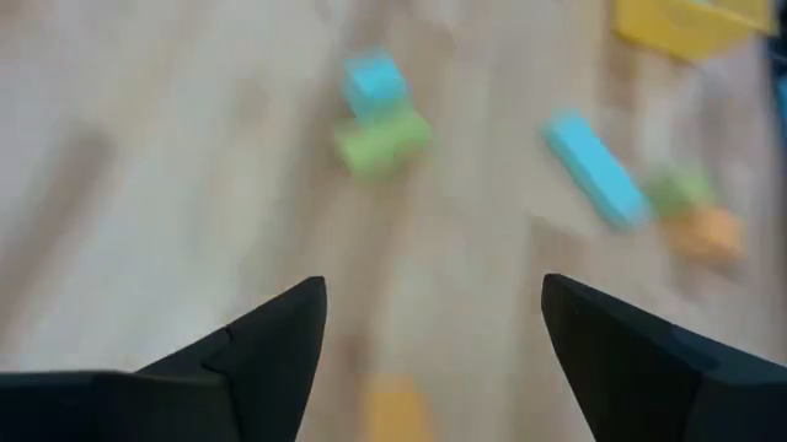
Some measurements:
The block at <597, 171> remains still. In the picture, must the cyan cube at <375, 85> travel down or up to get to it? Down
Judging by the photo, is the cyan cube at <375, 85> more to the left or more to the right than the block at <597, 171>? Left
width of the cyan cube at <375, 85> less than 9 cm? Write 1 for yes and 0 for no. 1
